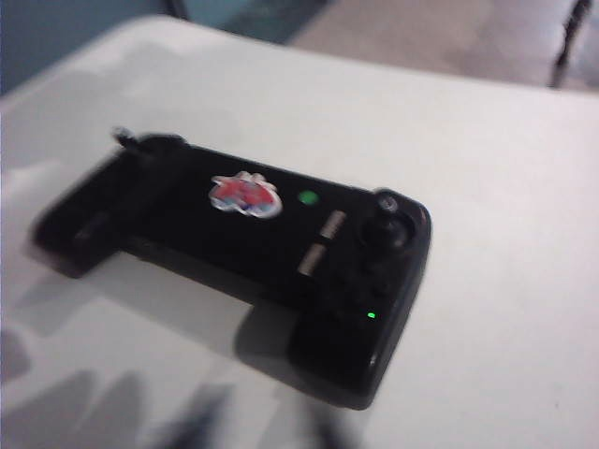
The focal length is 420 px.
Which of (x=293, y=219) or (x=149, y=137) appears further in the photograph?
(x=149, y=137)

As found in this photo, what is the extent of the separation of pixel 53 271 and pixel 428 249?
0.766 feet

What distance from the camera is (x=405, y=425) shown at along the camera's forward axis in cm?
18.7

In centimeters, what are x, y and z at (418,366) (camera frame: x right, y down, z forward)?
(5.4, 6.8, 20.3)

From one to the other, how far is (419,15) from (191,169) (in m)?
2.039

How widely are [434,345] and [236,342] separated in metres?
0.101

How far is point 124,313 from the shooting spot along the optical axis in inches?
9.72

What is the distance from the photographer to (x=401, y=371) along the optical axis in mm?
203

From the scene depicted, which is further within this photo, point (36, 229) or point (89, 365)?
point (36, 229)

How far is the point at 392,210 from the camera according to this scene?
0.644ft

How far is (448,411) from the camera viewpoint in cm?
18.8

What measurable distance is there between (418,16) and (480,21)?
278 mm

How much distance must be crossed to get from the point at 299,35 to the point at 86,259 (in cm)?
200.3

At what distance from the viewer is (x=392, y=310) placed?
0.597 feet

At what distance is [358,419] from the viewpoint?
19.1 cm

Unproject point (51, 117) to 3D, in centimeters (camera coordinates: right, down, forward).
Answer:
(-24.1, -10.1, 40.7)

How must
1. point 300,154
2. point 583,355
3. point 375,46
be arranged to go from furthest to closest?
1. point 375,46
2. point 300,154
3. point 583,355

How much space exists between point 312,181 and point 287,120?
0.113 meters

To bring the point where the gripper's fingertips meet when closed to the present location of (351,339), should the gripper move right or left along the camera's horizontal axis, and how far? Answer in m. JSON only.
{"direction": "right", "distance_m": 0.028}

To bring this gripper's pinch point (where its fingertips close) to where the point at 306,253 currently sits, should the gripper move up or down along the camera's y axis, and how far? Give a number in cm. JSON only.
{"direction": "up", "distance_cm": 2.2}

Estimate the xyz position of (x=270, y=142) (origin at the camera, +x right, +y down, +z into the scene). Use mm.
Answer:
(-27, -64, 335)

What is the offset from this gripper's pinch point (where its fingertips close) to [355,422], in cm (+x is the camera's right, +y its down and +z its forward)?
(3.1, 5.2, 9.5)

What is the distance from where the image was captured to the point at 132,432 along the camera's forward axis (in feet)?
0.661

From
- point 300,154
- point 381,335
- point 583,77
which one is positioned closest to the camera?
point 381,335

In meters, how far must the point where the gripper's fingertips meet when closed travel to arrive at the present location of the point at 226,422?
0.120

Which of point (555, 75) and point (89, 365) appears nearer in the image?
point (89, 365)

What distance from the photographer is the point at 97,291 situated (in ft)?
0.855
